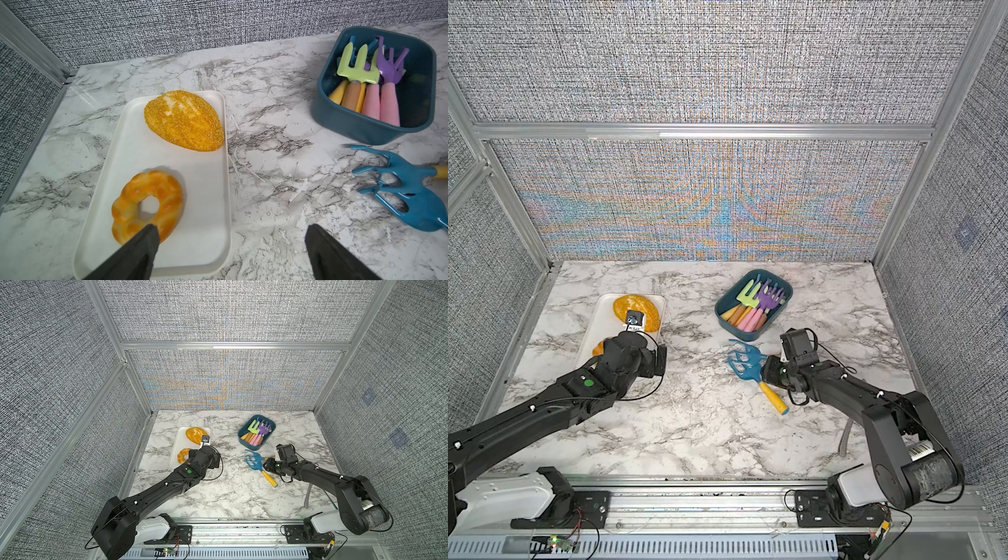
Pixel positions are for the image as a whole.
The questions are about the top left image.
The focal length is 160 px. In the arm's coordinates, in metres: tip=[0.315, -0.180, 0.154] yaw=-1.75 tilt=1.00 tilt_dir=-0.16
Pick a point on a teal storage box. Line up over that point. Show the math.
Teal storage box: pixel (351, 128)
Where the gripper would land: (232, 236)
Gap right in the image ≈ 0.198 m
Gap up in the image ≈ 0.144 m
Image right, in the arm's axes = (cos(yaw), sin(yaw)) = (cos(-1.75), sin(-1.75)) = (-0.178, -0.984)
Image up, in the arm's axes = (-sin(yaw), cos(yaw)) = (0.984, -0.178)
Move = gap right × image right + gap up × image up = 0.198 × (-0.178, -0.984) + 0.144 × (0.984, -0.178) = (0.106, -0.220) m
Goal = tip + move = (0.315, -0.180) + (0.106, -0.220) = (0.421, -0.400) m
Distance to move = √(0.106² + (-0.220)²) = 0.244 m
Already lined up (within 0.02 m)? 0.244 ≥ 0.02, so no
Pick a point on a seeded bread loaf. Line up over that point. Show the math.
Seeded bread loaf: pixel (184, 121)
Where the gripper would land: (232, 236)
Gap right in the image ≈ -0.075 m
Gap up in the image ≈ 0.153 m
Image right, in the arm's axes = (cos(yaw), sin(yaw)) = (cos(-1.75), sin(-1.75)) = (-0.178, -0.984)
Image up, in the arm's axes = (-sin(yaw), cos(yaw)) = (0.984, -0.178)
Move = gap right × image right + gap up × image up = -0.075 × (-0.178, -0.984) + 0.153 × (0.984, -0.178) = (0.164, 0.047) m
Goal = tip + move = (0.315, -0.180) + (0.164, 0.047) = (0.479, -0.133) m
Distance to move = √(0.164² + 0.047²) = 0.171 m
Already lined up (within 0.02 m)? 0.171 ≥ 0.02, so no
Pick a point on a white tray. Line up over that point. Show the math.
White tray: pixel (205, 193)
Where the gripper would land: (232, 236)
Gap right in the image ≈ -0.041 m
Gap up in the image ≈ 0.056 m
Image right, in the arm's axes = (cos(yaw), sin(yaw)) = (cos(-1.75), sin(-1.75)) = (-0.178, -0.984)
Image up, in the arm's axes = (-sin(yaw), cos(yaw)) = (0.984, -0.178)
Move = gap right × image right + gap up × image up = -0.041 × (-0.178, -0.984) + 0.056 × (0.984, -0.178) = (0.062, 0.030) m
Goal = tip + move = (0.315, -0.180) + (0.062, 0.030) = (0.377, -0.150) m
Distance to move = √(0.062² + 0.030²) = 0.069 m
Already lined up (within 0.02 m)? 0.069 ≥ 0.02, so no
